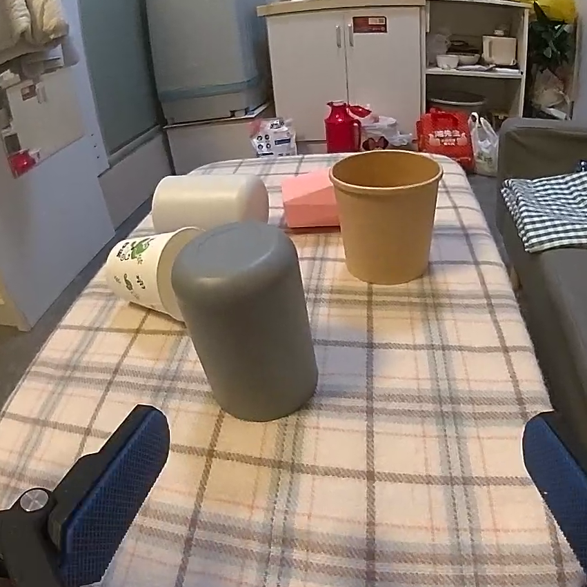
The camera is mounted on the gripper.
- If the plain white cup at pixel 211,201 should be pushed away from the brown paper cup at pixel 387,215, do the fingers go on its right or left side in the camera image?
1: right 2: left
- 1
- If the pink cup at pixel 311,201 drifted to the left in the image, would it gain clearance from the plain white cup at pixel 211,201?
1: yes 2: no
- 2
- Suppose a camera move to centre the brown paper cup at pixel 387,215 is too large. Which side of centre will the brown paper cup at pixel 387,215 end up on, left or right?
1: right 2: left
- 2
